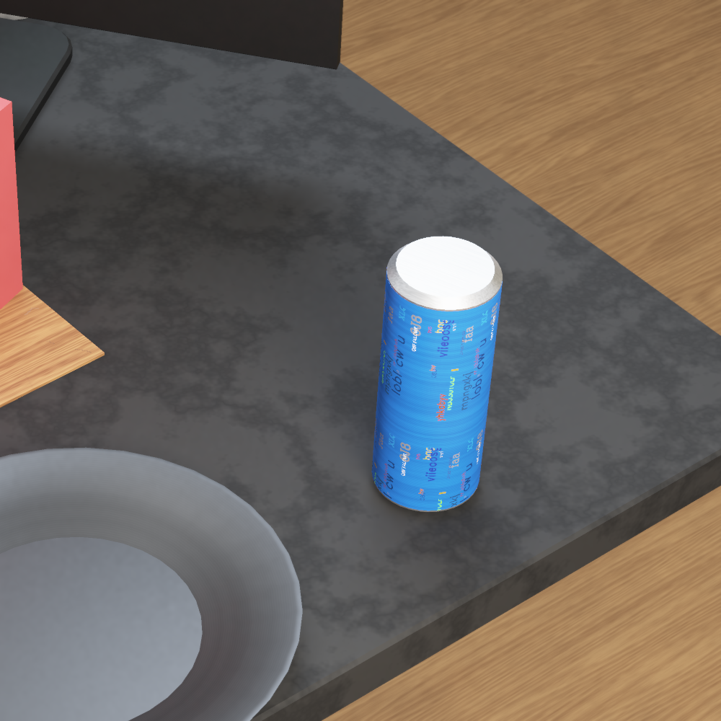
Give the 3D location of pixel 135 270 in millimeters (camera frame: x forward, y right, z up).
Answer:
(1220, -123, 49)

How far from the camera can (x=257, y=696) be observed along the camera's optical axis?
96.7cm

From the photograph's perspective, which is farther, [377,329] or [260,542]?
[377,329]

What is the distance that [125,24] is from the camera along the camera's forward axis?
1265mm

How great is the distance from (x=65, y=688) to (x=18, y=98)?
45.7 centimetres

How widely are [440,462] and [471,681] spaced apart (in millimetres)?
910

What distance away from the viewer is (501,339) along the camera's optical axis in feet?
3.905

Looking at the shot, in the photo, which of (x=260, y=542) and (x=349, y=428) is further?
(x=349, y=428)

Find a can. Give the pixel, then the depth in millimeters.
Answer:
(435, 372), 1023 millimeters

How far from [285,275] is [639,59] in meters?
1.576

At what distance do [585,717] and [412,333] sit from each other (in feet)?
3.183

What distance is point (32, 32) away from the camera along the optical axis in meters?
1.378

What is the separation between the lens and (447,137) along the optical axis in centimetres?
257.0

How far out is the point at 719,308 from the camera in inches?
92.65

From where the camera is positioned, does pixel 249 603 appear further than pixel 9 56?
No

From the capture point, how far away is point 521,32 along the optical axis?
2751 mm

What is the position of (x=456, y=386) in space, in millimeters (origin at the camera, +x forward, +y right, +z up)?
(1031, 44, -12)

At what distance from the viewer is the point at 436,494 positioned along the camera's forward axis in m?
1.074
